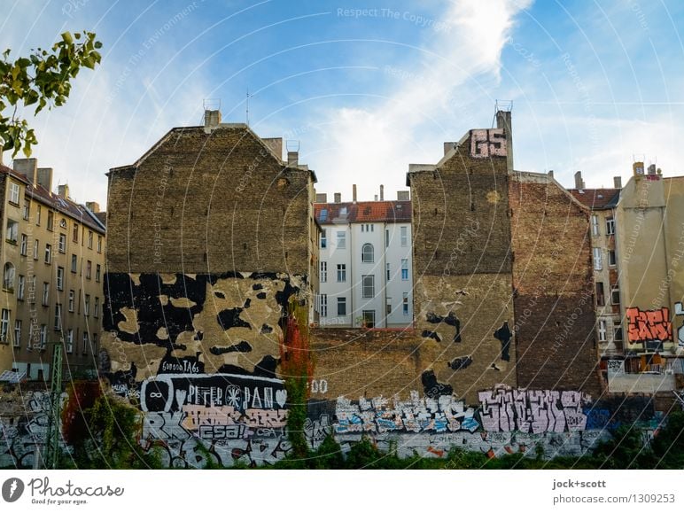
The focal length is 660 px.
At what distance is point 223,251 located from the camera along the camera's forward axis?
3469 centimetres

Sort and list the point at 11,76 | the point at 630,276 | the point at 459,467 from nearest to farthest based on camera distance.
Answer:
the point at 11,76 → the point at 459,467 → the point at 630,276

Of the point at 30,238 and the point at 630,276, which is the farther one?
the point at 630,276

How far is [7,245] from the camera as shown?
122 feet

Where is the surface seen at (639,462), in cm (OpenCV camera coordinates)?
(1366, 945, 3050)

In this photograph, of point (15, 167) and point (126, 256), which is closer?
point (126, 256)

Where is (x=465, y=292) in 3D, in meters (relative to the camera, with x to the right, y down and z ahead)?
(6.40, 1.88, 34.29)

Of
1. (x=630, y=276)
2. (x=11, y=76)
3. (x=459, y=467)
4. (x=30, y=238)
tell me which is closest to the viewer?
(x=11, y=76)

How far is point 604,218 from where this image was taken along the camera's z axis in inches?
2057

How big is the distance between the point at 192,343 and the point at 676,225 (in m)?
33.9

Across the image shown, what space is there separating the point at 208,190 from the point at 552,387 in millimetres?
20455

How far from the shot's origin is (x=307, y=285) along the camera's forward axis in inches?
1343

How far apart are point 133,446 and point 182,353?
194 inches

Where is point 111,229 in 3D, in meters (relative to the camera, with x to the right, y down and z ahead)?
(-12.39, -1.48, 35.46)

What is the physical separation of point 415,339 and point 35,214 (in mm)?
25010

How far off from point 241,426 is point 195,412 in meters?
2.41

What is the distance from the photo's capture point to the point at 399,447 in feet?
105

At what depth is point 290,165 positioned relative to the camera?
115ft

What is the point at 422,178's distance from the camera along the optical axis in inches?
1395

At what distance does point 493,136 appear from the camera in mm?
35732

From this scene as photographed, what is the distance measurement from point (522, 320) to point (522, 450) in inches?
254

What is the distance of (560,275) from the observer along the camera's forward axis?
3456cm
